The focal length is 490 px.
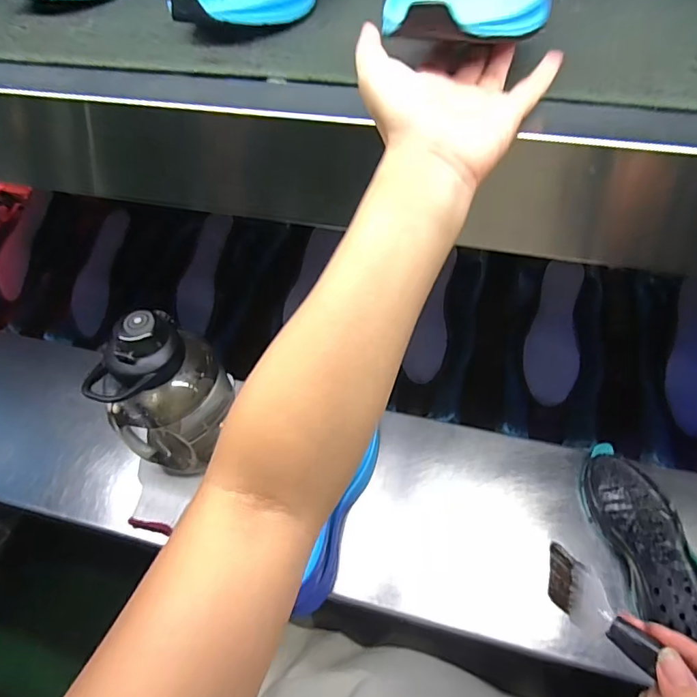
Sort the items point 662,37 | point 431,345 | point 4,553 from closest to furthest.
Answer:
point 662,37, point 431,345, point 4,553

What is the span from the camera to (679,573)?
19.48 inches

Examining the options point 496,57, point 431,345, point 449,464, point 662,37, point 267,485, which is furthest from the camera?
point 431,345

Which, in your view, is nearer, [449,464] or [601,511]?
[601,511]

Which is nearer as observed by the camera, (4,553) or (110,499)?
(110,499)

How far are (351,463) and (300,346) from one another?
0.220 ft

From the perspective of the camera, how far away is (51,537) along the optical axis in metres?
1.074

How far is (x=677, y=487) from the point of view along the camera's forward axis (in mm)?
542

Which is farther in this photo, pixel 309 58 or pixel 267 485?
pixel 309 58

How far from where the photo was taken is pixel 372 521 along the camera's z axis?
0.586m

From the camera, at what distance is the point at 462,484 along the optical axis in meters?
0.588

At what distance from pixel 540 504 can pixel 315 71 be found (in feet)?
1.655

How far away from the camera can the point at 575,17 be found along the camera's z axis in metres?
0.395

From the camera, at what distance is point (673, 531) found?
0.518 m

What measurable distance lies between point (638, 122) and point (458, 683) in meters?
0.538

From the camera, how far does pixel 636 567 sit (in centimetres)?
49.5

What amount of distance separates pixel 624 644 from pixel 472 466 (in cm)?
31.0

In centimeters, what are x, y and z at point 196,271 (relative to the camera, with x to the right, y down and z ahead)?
(-24.8, -12.6, 80.6)

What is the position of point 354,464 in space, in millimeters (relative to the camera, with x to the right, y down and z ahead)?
(4, 62, 258)

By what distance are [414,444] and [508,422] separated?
15.7cm

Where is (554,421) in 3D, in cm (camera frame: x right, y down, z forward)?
(31.1, 11.0, 72.3)

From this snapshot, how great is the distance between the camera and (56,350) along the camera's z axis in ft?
2.523

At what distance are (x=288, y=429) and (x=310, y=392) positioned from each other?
0.021m
